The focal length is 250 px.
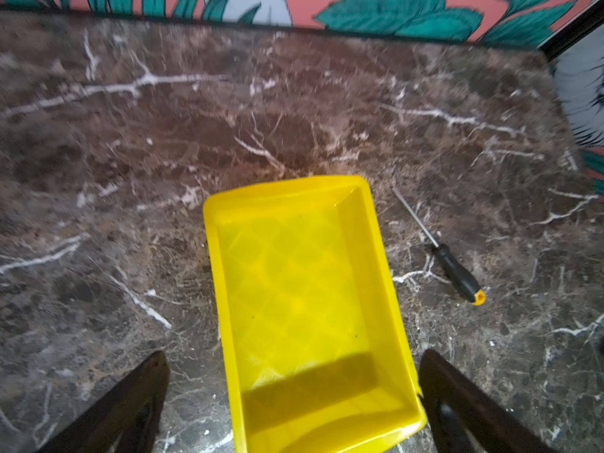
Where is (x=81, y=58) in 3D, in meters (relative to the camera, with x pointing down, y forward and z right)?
(-0.201, 0.309, -0.282)

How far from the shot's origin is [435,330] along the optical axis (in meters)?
0.354

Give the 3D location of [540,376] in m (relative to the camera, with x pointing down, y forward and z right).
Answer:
(0.197, 0.377, 0.334)

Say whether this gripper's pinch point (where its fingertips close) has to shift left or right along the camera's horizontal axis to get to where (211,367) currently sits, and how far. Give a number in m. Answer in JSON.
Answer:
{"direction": "left", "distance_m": 0.095}

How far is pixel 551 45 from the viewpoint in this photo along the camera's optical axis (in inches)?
21.33

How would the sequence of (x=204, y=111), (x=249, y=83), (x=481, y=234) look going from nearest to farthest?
1. (x=204, y=111)
2. (x=249, y=83)
3. (x=481, y=234)

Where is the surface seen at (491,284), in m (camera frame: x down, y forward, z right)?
(0.080, 0.391, 0.279)

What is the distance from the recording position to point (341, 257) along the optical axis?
33.8 cm

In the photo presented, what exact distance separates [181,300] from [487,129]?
1.794 feet

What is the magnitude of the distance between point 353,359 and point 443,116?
1.276 ft

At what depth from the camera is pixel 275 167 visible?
345mm

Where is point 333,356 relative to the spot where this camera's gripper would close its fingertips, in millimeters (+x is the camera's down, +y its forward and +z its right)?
(98, 218, 41)

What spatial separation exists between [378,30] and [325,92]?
18.8 centimetres

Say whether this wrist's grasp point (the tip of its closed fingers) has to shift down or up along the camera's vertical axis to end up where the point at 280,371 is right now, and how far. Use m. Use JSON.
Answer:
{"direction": "down", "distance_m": 0.106}

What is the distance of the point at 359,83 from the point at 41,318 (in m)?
0.493

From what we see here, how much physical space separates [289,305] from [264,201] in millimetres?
125

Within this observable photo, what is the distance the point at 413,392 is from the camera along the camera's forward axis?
25.0cm

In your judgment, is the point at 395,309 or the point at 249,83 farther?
the point at 249,83

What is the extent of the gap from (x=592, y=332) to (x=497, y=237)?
0.197 meters

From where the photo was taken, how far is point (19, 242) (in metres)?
0.257

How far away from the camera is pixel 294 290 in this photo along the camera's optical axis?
1.038 feet

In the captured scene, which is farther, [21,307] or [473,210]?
[473,210]

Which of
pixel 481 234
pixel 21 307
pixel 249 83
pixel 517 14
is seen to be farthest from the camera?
pixel 517 14

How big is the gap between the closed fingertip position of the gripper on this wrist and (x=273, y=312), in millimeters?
217

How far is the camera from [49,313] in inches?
9.94

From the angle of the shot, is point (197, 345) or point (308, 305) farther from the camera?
point (308, 305)

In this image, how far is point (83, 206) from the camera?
10.97 inches
